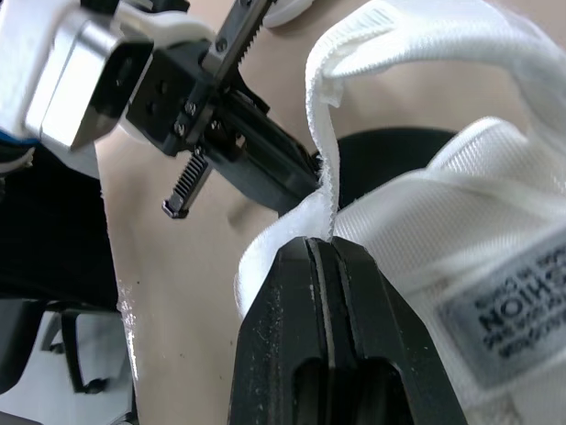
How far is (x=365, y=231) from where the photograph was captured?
0.116 meters

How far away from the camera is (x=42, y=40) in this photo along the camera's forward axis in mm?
97

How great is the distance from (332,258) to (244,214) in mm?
157

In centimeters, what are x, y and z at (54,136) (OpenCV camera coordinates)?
(-6.8, -2.3, 10.6)

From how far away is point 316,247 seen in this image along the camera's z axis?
7.8 cm

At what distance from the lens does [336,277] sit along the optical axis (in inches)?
2.69

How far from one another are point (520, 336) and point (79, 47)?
13.3cm

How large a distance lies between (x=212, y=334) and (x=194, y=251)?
2.26 inches

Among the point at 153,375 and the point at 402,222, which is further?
the point at 153,375

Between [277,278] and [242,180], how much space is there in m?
0.091

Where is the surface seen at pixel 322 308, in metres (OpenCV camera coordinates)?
(0.007, 0.017, 0.061)

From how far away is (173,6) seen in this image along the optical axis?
167mm

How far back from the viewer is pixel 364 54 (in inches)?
3.36

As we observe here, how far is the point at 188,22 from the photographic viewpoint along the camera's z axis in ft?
0.497

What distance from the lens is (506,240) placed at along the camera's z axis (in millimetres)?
91

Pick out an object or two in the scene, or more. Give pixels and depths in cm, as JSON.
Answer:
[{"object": "white strap", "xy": [359, 45], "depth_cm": 8.5}]

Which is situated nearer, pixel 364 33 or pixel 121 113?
pixel 364 33

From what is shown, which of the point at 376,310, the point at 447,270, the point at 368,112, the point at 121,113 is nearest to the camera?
the point at 376,310
